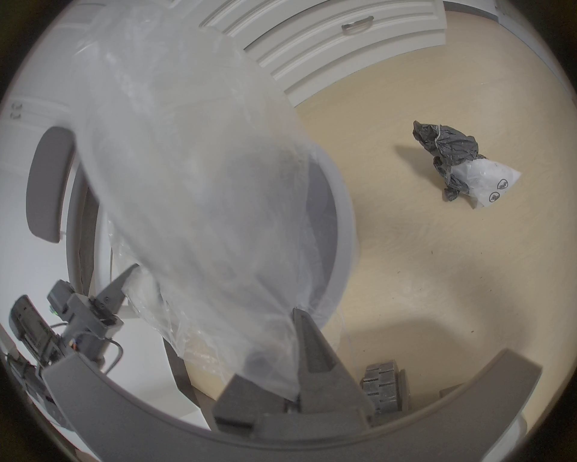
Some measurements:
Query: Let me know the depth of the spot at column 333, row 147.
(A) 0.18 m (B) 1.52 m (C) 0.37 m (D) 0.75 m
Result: (C)
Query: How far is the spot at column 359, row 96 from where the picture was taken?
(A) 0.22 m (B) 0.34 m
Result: (B)
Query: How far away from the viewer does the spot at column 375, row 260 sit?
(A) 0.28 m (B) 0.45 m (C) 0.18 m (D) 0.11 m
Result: (A)
